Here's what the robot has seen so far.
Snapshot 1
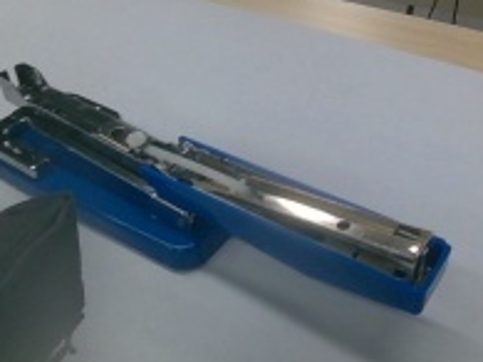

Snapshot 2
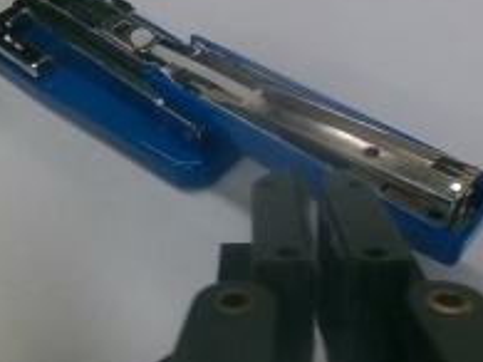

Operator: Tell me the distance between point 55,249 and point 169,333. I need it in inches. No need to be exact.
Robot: approx 2 inches
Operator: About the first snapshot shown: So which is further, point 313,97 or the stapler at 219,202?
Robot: Point 313,97, I'd say.
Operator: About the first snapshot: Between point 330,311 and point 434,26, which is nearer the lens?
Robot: Point 330,311, by the look of it.
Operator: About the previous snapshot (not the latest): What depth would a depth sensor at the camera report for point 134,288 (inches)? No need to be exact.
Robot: Looks like 8 inches.
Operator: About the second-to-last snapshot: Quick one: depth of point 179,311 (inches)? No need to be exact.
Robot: The camera is 8 inches from point 179,311.
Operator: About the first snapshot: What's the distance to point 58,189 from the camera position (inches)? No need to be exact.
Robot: Maybe 9 inches.
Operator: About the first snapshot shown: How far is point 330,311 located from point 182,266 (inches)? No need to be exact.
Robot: Roughly 2 inches in a straight line.
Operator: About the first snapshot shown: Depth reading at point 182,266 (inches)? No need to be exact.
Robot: About 8 inches.
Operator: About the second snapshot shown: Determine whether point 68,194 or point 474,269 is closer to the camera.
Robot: The nearer one is point 474,269.
